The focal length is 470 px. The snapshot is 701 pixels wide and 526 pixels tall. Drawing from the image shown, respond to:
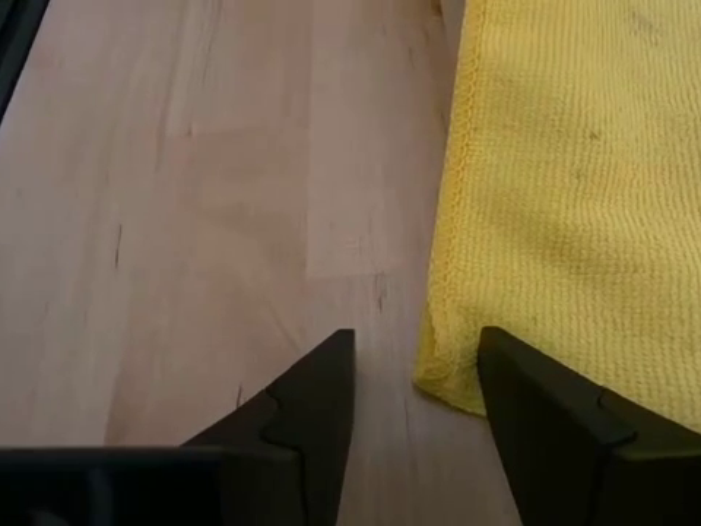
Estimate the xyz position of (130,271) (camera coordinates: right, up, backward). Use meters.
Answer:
(-0.055, -0.002, -0.123)

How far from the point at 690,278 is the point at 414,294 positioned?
62 millimetres

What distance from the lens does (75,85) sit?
15.1 centimetres

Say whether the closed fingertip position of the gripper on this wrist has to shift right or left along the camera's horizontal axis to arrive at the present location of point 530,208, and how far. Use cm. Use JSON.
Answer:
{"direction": "right", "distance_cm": 2.5}

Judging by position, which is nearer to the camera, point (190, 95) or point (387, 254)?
point (387, 254)

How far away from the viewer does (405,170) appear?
0.125m

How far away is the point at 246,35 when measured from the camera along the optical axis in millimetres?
150

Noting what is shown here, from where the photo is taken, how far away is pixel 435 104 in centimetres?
13.2

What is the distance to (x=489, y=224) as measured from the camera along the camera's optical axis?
0.372 feet

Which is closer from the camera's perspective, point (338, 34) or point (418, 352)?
point (418, 352)

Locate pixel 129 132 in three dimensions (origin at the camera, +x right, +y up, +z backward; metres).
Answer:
(-0.063, 0.038, -0.141)

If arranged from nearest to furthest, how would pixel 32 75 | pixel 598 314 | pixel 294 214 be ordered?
pixel 598 314, pixel 294 214, pixel 32 75

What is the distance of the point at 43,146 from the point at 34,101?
0.019 m

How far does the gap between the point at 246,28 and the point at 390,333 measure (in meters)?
0.107

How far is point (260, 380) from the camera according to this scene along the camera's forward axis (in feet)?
0.359

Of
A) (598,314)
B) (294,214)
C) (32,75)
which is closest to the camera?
(598,314)

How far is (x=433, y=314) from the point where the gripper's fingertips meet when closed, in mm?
7

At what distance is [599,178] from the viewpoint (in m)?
0.113

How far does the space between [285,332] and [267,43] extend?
91 mm

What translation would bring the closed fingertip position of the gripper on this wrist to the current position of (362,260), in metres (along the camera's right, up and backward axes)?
(-0.016, 0.020, -0.009)

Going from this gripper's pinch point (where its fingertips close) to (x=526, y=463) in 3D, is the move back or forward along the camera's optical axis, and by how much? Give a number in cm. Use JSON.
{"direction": "back", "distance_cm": 2.8}

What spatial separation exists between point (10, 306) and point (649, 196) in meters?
0.160

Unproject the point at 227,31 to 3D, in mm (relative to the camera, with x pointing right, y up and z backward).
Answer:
(-38, 73, -152)

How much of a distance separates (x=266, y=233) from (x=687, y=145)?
11.0 centimetres

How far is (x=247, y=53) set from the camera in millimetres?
147

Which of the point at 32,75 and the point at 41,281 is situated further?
the point at 32,75

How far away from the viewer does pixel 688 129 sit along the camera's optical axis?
0.116m
